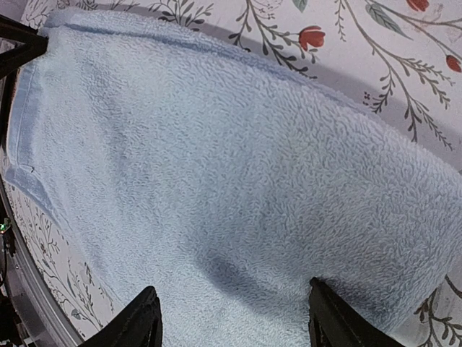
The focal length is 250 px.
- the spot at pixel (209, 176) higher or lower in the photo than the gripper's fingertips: Higher.
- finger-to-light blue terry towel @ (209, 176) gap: 5.3 cm.
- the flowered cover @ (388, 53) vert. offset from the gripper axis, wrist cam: Up 9.7 cm.
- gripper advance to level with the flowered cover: 2.6 cm.
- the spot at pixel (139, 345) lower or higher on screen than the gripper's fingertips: Lower.
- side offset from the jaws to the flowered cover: Right 6.1 cm.
